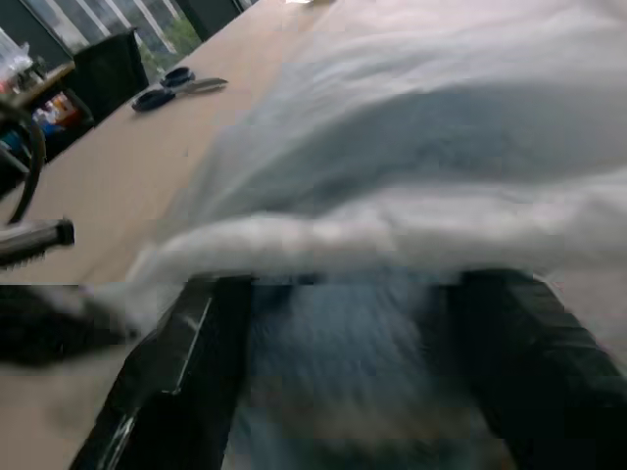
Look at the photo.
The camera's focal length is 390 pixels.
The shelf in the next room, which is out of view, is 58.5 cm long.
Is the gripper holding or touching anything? Yes, it seems to be touching soft, whitish, sheet-like material.
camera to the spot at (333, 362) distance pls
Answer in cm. Estimated at 8.3 cm.
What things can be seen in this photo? Black gripper fingers, a whitish sheet-like material, scissors, a light tan table, a dark chair, windows and some blurry clutter are in view.
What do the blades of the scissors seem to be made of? Metal
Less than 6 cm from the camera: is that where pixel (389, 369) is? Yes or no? No.
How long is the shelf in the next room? The shelf in the next room is 58.5 cm long.
